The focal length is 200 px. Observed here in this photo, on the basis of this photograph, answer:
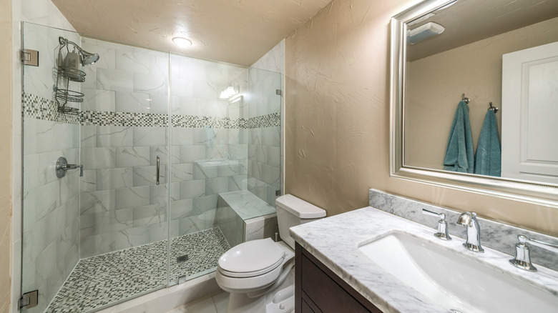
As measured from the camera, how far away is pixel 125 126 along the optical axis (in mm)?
2018

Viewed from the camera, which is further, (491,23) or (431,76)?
(431,76)

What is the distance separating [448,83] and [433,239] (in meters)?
0.64

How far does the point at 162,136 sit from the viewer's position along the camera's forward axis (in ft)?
6.94

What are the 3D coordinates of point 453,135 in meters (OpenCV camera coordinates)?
(0.73, -0.09, 0.83)

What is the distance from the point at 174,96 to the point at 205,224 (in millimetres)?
1367

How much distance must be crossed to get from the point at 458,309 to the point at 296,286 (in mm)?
526

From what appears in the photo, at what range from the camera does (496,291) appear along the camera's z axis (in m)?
0.57

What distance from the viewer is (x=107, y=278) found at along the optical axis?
5.60 ft

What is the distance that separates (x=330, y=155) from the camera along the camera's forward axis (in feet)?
4.65

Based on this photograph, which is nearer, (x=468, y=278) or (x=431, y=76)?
(x=468, y=278)

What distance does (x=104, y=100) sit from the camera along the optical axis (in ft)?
6.22

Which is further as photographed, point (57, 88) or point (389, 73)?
point (57, 88)

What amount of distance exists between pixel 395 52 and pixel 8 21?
2033 mm

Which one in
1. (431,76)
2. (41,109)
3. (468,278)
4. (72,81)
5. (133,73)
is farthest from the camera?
(133,73)

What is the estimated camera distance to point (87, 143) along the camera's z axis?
1.89 metres

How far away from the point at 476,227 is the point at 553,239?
0.55 feet

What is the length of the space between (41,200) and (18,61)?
0.87 meters

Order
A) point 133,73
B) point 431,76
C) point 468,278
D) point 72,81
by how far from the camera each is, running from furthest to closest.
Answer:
1. point 133,73
2. point 72,81
3. point 431,76
4. point 468,278

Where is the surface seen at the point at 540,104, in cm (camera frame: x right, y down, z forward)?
(82, -16, 62)

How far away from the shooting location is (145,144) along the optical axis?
210 centimetres

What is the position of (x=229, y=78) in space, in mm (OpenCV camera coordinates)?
(-546, -853, 2176)

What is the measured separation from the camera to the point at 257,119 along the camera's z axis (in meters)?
2.23
